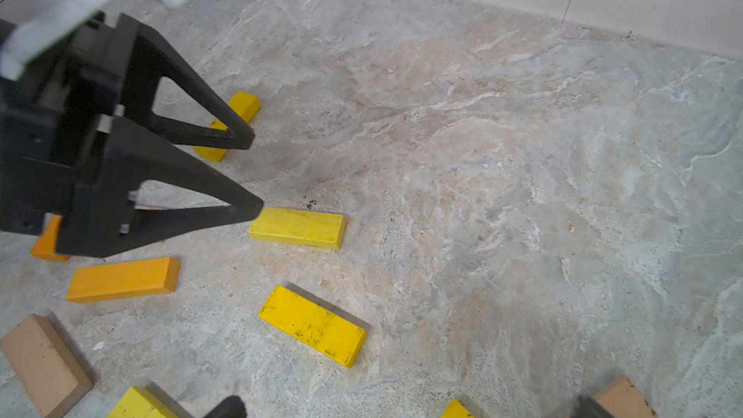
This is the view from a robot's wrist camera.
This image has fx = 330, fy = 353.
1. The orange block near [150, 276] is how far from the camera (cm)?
31.1 centimetres
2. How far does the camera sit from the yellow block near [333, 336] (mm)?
277 millimetres
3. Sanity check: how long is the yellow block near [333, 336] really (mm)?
93 millimetres
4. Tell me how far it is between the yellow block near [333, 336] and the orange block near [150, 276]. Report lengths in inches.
7.4 inches
